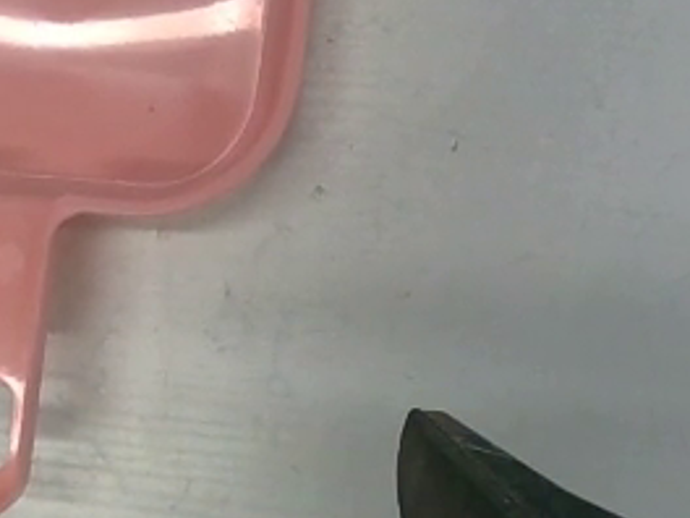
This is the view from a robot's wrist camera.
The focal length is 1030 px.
What is the distance between the surface at <328, 236> and the surface at <50, 456>, measured point to point? Report lengths in millimeters. Answer in a sentence.
Answer: As the crow flies, the surface at <328, 236> to the surface at <50, 456> is 99 mm.
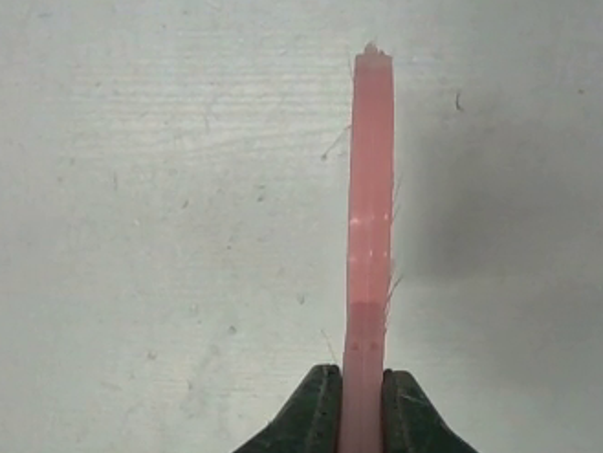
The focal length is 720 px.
What is the distance between the surface at <382, 43> and the surface at <11, 15>, measured point to point? Report lengths in millimeters. Answer in a sentence.
Answer: As the crow flies, the surface at <382, 43> to the surface at <11, 15> is 175 mm.
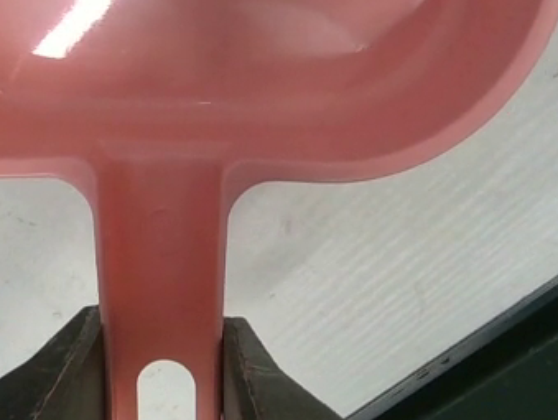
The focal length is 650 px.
What is the distance between the surface at <246, 294> and the surface at <191, 20>, measured point to point? Report lengths in millimeters. Answer in a sentence.
Answer: As the crow flies, the surface at <246, 294> to the surface at <191, 20> is 88 mm.
